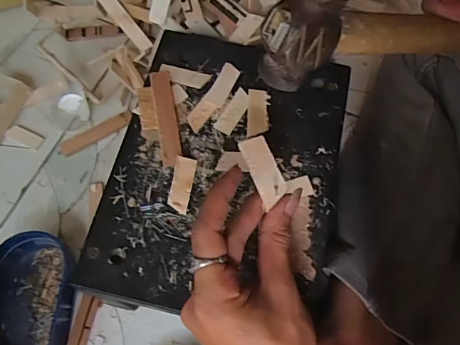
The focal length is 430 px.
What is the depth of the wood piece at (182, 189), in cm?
38.8
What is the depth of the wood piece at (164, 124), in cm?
41.6
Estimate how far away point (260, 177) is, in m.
0.29
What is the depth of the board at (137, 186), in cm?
39.9
